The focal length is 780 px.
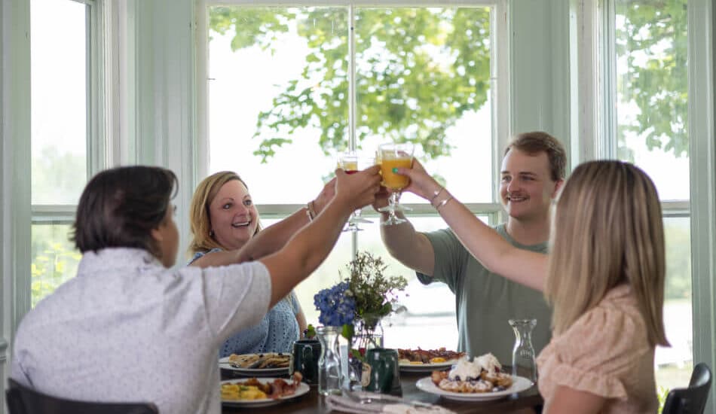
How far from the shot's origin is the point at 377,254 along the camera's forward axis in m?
3.78

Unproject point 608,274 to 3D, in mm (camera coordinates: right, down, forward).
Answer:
(504, 136, 1568)

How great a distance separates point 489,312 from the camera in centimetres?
269

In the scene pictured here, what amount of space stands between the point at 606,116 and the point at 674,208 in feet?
2.22

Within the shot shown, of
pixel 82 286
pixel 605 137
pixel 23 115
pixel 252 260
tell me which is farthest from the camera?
pixel 605 137

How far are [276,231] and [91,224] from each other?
0.94 metres

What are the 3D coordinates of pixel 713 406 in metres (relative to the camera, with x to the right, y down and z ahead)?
(1.23, 0.69, 2.71)

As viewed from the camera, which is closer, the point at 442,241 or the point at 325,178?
the point at 442,241

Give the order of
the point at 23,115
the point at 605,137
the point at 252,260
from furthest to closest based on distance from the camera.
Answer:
the point at 605,137
the point at 23,115
the point at 252,260

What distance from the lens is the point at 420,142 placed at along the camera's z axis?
3.84 meters

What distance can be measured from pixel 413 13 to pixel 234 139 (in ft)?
3.55

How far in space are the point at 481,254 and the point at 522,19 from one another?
6.60 ft

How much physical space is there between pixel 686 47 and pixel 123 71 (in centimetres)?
240

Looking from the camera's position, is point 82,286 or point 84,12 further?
point 84,12

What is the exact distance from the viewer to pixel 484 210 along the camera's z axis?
12.5 feet

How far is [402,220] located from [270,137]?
1591 millimetres

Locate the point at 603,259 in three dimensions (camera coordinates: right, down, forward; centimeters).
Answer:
(49, 11, 157)

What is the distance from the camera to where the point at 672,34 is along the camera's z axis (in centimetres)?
299

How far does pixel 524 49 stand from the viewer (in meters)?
3.79

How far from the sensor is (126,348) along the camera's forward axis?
1.38m

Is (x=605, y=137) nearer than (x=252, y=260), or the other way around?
(x=252, y=260)

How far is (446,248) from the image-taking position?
108 inches

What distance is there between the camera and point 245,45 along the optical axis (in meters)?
3.82
